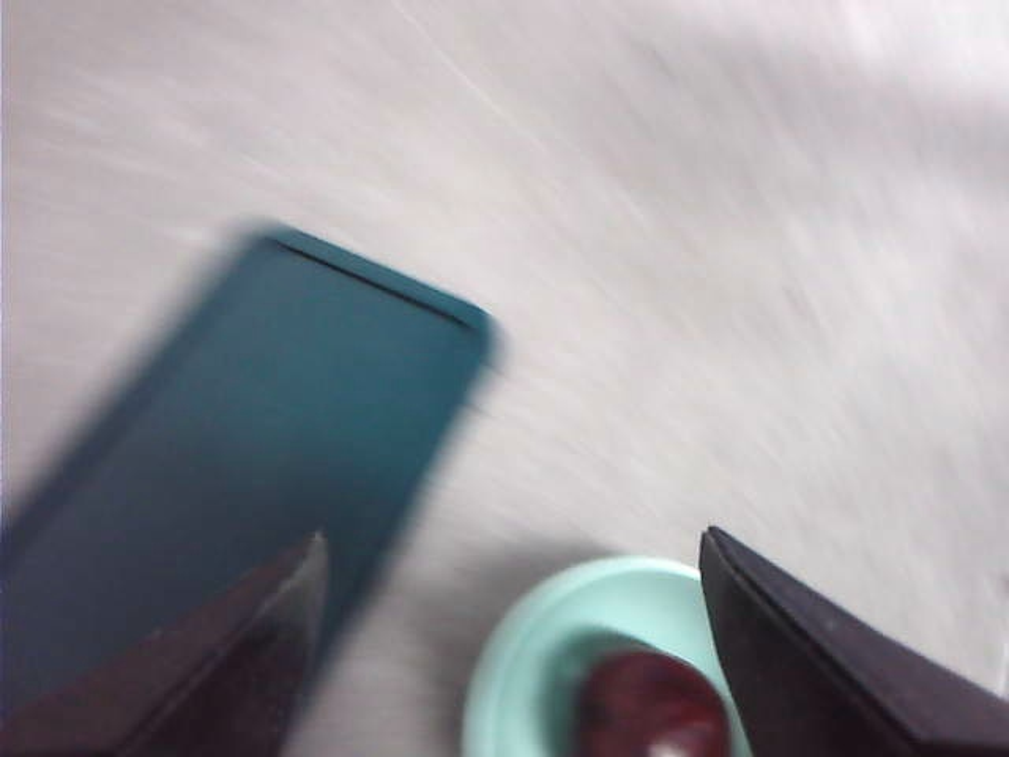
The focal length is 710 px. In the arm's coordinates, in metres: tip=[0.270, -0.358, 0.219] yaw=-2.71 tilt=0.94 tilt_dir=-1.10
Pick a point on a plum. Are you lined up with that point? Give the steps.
Plum: at (650, 707)
Spot straight below the gripper: (546, 717)
Gap right in the picture ≈ 0.036 m
Gap up in the picture ≈ -0.002 m
Picture right, in the arm's axes = (cos(yaw), sin(yaw)) = (cos(-2.71), sin(-2.71)) = (-0.908, -0.418)
Picture up, in the arm's axes = (-sin(yaw), cos(yaw)) = (0.418, -0.908)
Move = gap right · picture right + gap up · picture up = 0.036 · (-0.908, -0.418) + (-0.002) · (0.418, -0.908) = (-0.034, -0.013) m
Goal = tip + move = (0.270, -0.358) + (-0.034, -0.013) = (0.236, -0.371) m
Distance to move = √((-0.034)² + (-0.013)²) = 0.036 m
Lined up (within 0.02 m)? 0.036 ≥ 0.02, so no
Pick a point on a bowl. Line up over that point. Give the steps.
Bowl: at (521, 664)
Spot straight below the gripper: (546, 717)
Gap right in the picture ≈ -0.009 m
Gap up in the picture ≈ 0.016 m
Picture right, in the arm's axes = (cos(yaw), sin(yaw)) = (cos(-2.71), sin(-2.71)) = (-0.908, -0.418)
Picture up, in the arm's axes = (-sin(yaw), cos(yaw)) = (0.418, -0.908)
Move = gap right · picture right + gap up · picture up = -0.009 · (-0.908, -0.418) + 0.016 · (0.418, -0.908) = (0.015, -0.011) m
Goal = tip + move = (0.270, -0.358) + (0.015, -0.011) = (0.285, -0.369) m
Distance to move = √(0.015² + (-0.011)²) = 0.019 m
Lined up before moving (within 0.02 m)? 0.019 < 0.02, so yes
